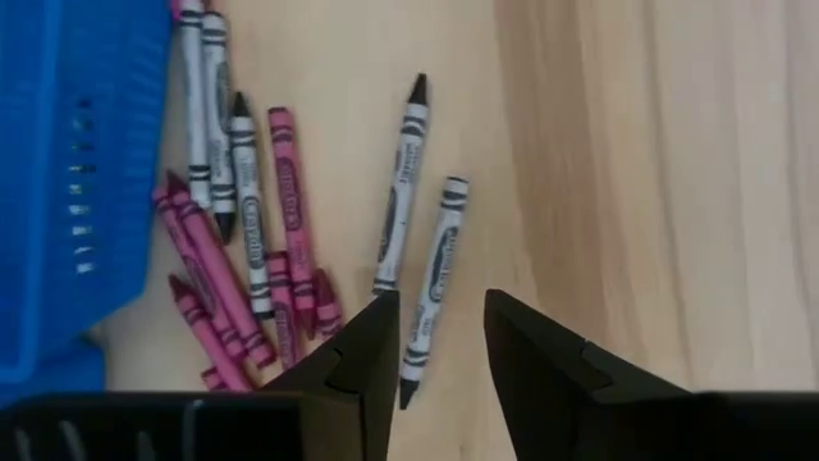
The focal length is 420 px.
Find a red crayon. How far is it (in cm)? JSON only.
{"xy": [279, 117], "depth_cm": 16.0}
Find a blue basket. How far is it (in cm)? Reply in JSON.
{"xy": [83, 46], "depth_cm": 12.7}
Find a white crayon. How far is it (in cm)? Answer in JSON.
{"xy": [195, 96], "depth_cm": 16.4}
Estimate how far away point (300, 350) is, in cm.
17.1
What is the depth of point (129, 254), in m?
0.17
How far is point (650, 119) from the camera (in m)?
0.14
